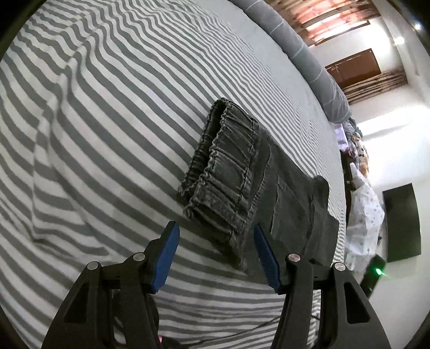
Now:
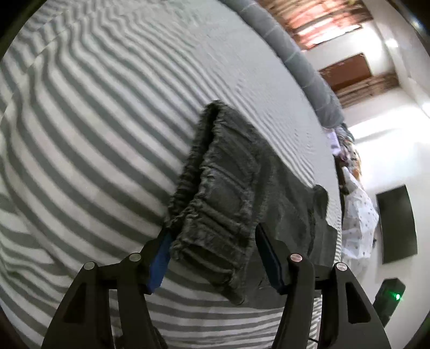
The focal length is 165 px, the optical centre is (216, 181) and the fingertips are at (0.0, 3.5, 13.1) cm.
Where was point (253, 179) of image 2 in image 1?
[252, 161]
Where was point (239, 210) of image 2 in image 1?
[240, 185]
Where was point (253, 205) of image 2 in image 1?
[252, 182]
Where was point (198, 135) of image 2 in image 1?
[207, 126]
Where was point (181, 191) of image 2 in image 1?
[193, 169]
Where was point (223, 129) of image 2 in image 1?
[227, 121]
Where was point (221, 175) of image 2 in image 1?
[225, 156]
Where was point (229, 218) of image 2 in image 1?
[231, 189]
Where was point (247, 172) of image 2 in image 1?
[247, 156]
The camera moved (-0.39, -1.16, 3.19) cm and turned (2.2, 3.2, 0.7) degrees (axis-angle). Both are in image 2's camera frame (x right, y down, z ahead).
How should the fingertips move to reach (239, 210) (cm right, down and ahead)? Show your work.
Same point in image 1: (240, 185)
Lens distortion: small
Without the rotation = (240, 185) rotated by (-2.2, -3.2, -0.7) degrees = (231, 191)
Parallax in y = 191 − 210 = -19 px
Pixels from centre = 191 − 181 = 10 px
Depth = (focal length × move down − pixels from centre × move ahead) / parallax = (165 × (-1.16) − 10 × 3.19) / (-19) = (-191.4 − 31.9) / (-19) = -223.3 / (-19) = 11.8 cm
Right of the camera ≈ 1.7 cm
Down from the camera ≈ 2.2 cm
Offset = (right, down, depth) − fingertips = (1.7, 2.2, 11.8) − (0.0, 3.5, 13.1) = (1.7, -1.3, -1.3) cm
Is that point where the fingertips would close? maybe
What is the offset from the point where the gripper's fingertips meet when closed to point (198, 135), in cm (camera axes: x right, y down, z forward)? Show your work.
Same point in image 1: (207, 126)
Lens distortion: small
Without the rotation = (207, 126) rotated by (-2.2, -3.2, -0.7) degrees = (197, 133)
Parallax in y = 133 − 135 = -2 px, too small to triangulate
Depth by eye ≈ 13.3 cm
Right of the camera = (x − centre x) × depth / focal length = (198 − 216) × 13.3 / 165 = -1.5 cm
Down from the camera = (y − centre y) × depth / focal length = (135 − 181) × 13.3 / 165 = -3.7 cm
Offset = (right, down, depth) − fingertips = (-1.5, -3.7, 13.3) − (0.0, 3.5, 13.1) = (-1.5, -7.2, 0.2) cm
Is that point where the fingertips would close? no
